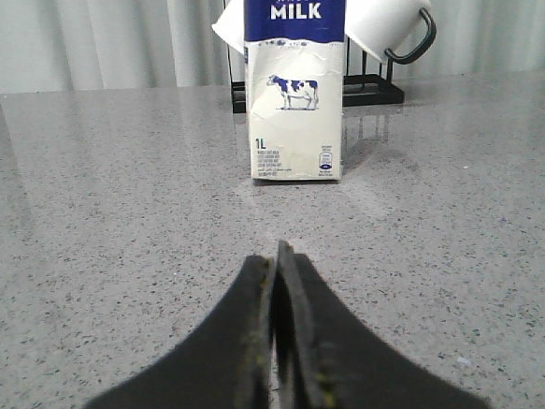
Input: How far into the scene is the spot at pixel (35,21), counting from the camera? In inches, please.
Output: Around 27.3 inches.
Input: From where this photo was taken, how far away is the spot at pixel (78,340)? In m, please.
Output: Around 0.226 meters.
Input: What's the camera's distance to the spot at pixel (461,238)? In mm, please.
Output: Around 291 millimeters.
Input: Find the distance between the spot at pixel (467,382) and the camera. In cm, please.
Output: Around 19.3 centimeters.
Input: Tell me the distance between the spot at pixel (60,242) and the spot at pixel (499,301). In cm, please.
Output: Around 26.6 centimeters.
